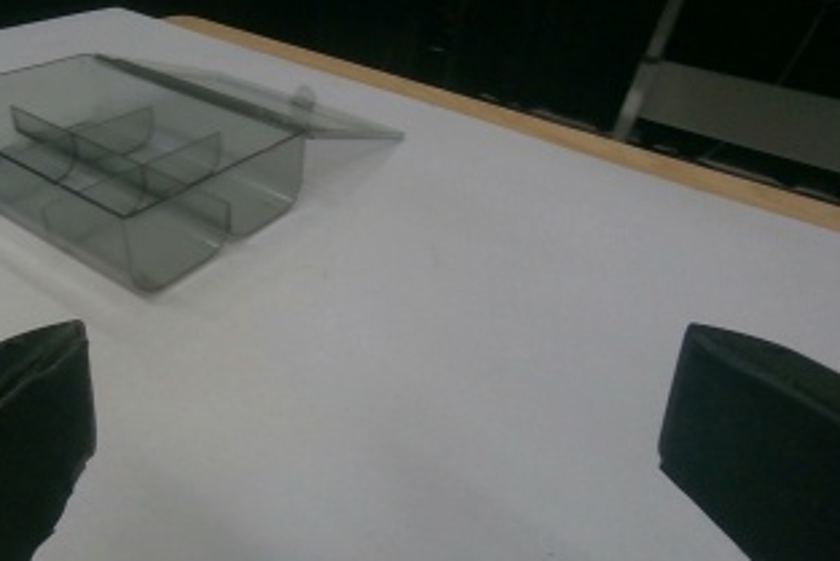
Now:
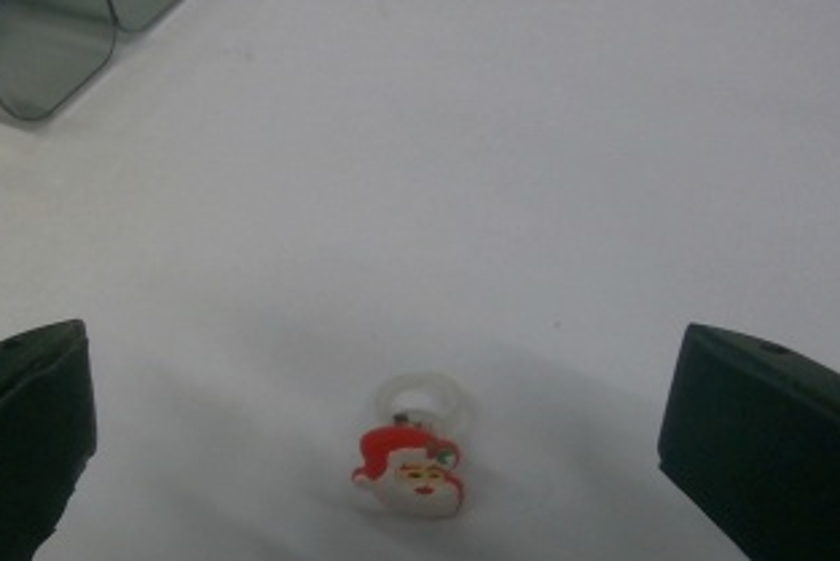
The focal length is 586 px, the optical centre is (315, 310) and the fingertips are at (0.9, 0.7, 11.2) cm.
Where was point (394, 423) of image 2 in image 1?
out of view
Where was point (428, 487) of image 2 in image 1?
out of view
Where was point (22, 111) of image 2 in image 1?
[142, 281]
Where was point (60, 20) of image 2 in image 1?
[184, 216]
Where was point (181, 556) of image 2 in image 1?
out of view
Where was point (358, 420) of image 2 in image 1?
out of view
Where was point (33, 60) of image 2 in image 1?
[157, 243]
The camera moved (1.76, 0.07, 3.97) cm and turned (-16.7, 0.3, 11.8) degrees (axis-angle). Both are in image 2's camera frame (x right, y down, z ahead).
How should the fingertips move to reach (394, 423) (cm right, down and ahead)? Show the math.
Same point in image 1: out of view, so can't triangulate
Depth ~ 14.0 cm
Right of the camera = (x - centre x) * depth / focal length = (394 - 315) * 14.0 / 586 = 1.9 cm
Down from the camera = (y - centre y) * depth / focal length = (423 - 310) * 14.0 / 586 = 2.7 cm
Offset = (right, down, depth) - fingertips = (1.9, 2.7, 14.0) - (0.9, 0.7, 11.2) = (1.0, 2.0, 2.8) cm
Would closing now pinch that exact spot? no
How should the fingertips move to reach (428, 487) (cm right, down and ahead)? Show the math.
Same point in image 1: out of view, so can't triangulate
Depth ~ 12.0 cm
Right of the camera = (x - centre x) * depth / focal length = (428 - 315) * 12.0 / 586 = 2.3 cm
Down from the camera = (y - centre y) * depth / focal length = (487 - 310) * 12.0 / 586 = 3.6 cm
Offset = (right, down, depth) - fingertips = (2.3, 3.6, 12.0) - (0.9, 0.7, 11.2) = (1.4, 2.9, 0.8) cm
Would closing now pinch that exact spot? no
